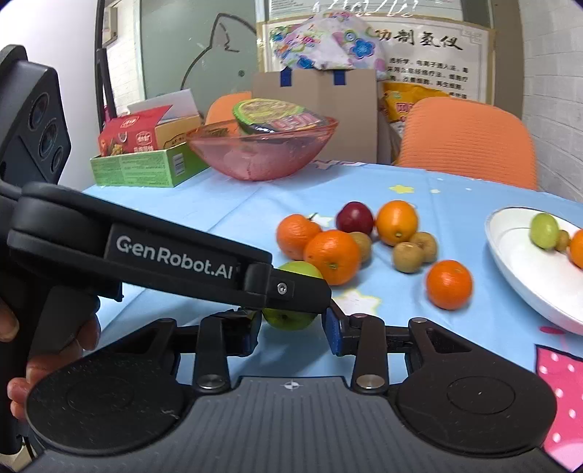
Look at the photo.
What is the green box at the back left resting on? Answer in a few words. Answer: The blue-topped table
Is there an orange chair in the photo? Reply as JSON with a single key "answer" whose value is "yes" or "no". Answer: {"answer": "yes"}
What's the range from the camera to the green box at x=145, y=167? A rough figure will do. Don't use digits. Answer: Forty-four centimetres
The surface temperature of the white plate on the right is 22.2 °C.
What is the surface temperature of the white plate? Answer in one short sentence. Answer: The white plate's surface temperature is 22.2 °C.
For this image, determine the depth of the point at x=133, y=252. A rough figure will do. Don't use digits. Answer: Six centimetres
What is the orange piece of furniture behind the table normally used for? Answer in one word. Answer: Sitting
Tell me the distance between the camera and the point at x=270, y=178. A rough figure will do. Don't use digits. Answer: Forty-two centimetres
